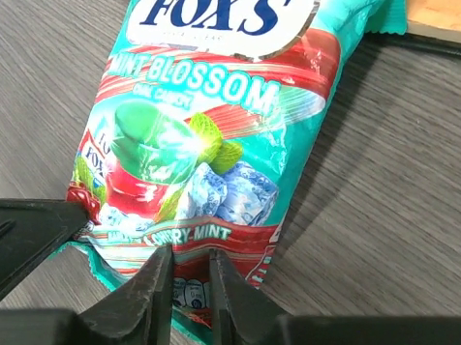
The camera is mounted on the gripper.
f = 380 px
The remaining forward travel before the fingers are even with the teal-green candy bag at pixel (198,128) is 1.3 inches.
